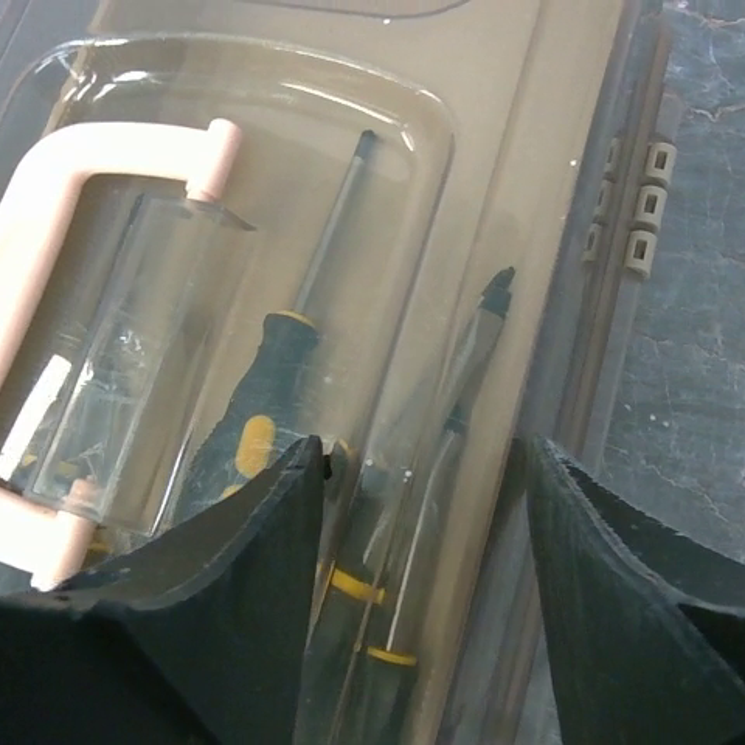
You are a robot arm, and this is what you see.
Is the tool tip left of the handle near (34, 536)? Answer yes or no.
no
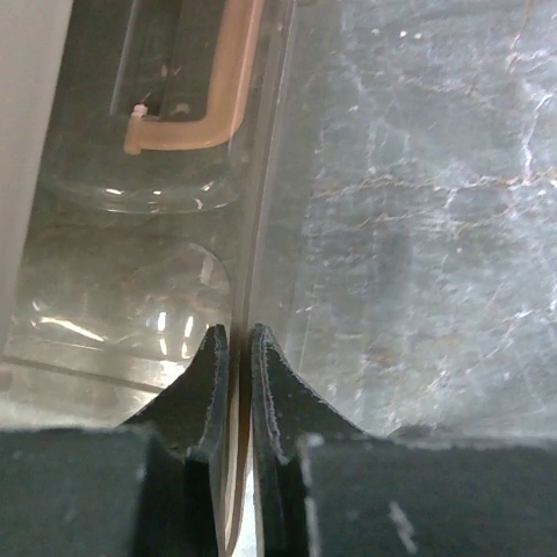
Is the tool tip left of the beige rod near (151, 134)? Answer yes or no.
no
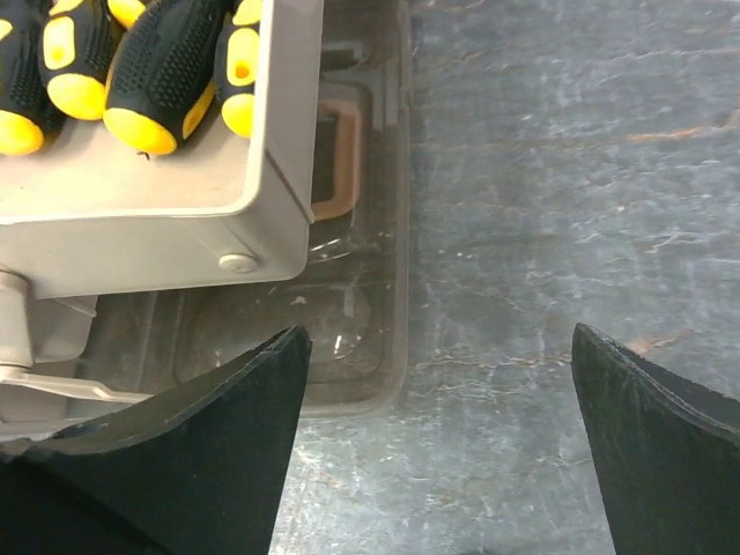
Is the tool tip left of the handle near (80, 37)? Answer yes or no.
no
